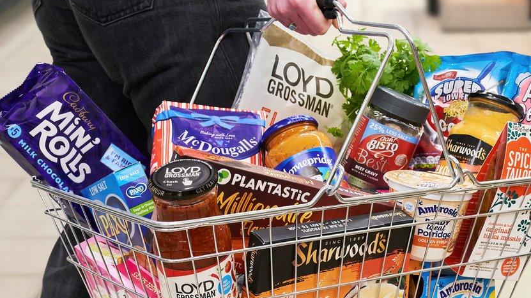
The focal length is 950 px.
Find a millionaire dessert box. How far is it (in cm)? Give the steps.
Location: (271, 193)
Edge pixels: (174, 156), (390, 208)
Size in the image = sqrt((390 - 174)^2 + (208 - 156)^2) = 222 px
Physical size: about 19.8 cm
Distance from the camera = focal length * physical size / size in the image = 950 * 19.8 / 222 = 84.7 cm
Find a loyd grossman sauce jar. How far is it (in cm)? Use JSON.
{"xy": [180, 277], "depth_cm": 76.1}
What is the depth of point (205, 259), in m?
0.774
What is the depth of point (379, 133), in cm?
90.7
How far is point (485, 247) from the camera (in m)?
0.849
